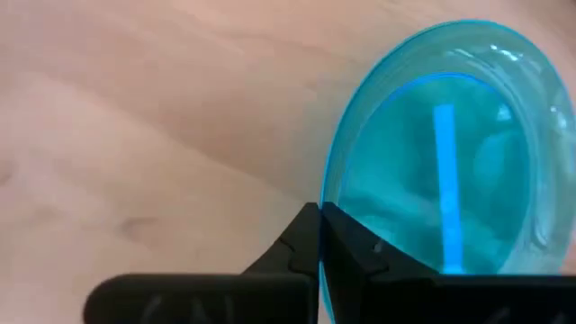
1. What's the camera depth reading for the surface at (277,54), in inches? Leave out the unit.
5.0
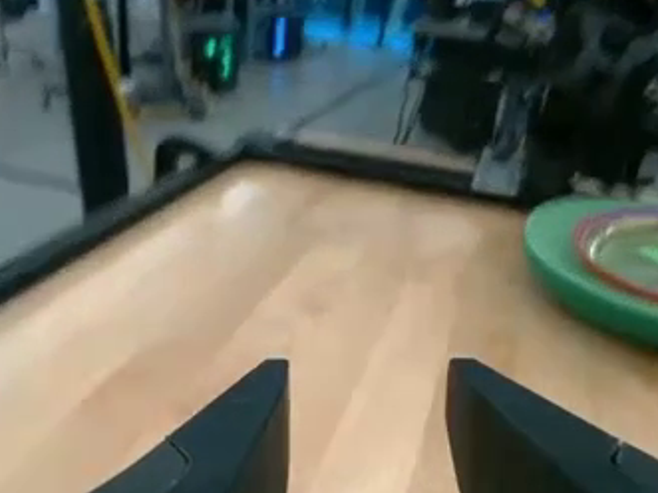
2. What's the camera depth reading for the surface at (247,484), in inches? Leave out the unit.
2.8
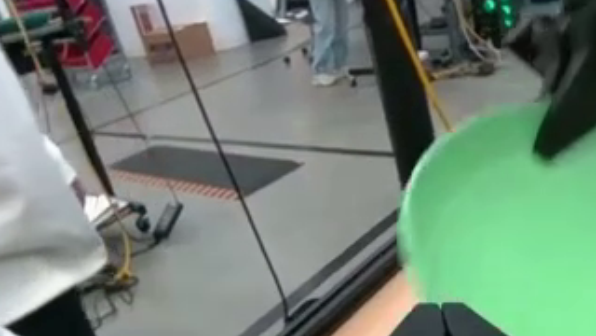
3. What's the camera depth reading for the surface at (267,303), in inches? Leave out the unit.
86.3
